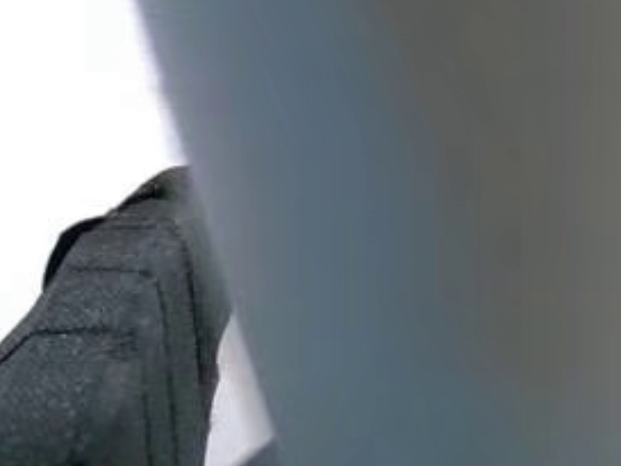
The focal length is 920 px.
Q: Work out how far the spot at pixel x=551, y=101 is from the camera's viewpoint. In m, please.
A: about 0.041 meters
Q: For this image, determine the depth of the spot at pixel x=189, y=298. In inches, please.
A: about 3.2 inches
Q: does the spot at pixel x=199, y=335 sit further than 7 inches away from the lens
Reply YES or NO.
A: NO
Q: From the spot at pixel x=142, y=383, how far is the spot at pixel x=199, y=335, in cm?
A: about 1.4 centimeters
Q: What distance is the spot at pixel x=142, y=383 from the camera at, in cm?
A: about 7.1 centimeters
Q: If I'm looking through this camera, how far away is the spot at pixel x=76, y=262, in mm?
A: about 76 millimeters
